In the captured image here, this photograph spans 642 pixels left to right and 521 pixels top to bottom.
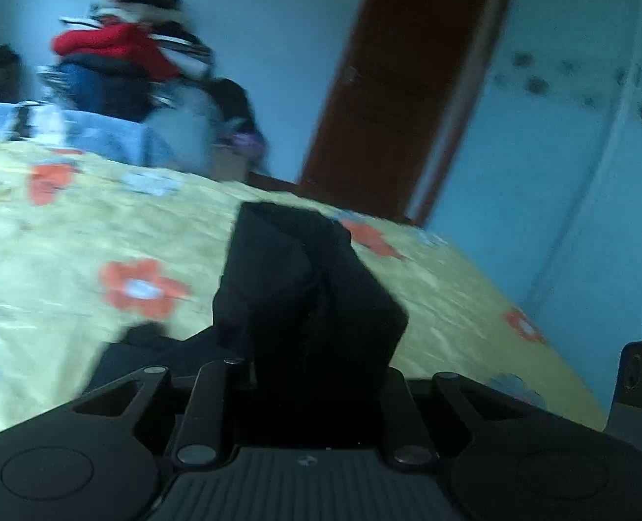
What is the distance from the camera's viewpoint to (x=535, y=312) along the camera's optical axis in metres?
0.890

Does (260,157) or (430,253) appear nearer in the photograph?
(430,253)

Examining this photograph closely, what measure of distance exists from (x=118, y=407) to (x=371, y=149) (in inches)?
95.44

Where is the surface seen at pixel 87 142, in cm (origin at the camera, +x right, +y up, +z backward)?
(-56.5, 28.9, -73.6)

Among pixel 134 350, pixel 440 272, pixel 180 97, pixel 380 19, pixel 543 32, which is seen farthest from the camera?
pixel 380 19

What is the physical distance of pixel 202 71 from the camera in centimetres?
166.7

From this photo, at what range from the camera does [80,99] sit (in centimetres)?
121.1

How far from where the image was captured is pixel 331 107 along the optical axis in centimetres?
219.5

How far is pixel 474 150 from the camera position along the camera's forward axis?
52.06 inches

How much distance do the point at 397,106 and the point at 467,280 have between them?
193.0cm

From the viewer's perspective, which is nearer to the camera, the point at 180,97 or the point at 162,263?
the point at 162,263

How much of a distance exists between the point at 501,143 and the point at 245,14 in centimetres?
165.8

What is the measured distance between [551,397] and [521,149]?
943 mm

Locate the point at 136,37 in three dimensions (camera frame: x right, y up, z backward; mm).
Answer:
(-806, 991, -1261)

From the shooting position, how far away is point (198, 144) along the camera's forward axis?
1.652 m

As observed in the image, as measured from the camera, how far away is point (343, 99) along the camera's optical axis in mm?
2177

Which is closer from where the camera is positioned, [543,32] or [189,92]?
[543,32]

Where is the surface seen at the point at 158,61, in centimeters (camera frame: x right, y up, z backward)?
(-76.3, 94.9, -145.1)

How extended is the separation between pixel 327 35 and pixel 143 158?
5.690ft

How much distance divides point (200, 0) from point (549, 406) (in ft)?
7.889

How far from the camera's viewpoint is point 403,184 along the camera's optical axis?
2471mm

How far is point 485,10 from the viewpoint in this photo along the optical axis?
1.980 m

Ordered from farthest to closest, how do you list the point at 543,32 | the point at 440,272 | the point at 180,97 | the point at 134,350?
1. the point at 180,97
2. the point at 543,32
3. the point at 440,272
4. the point at 134,350
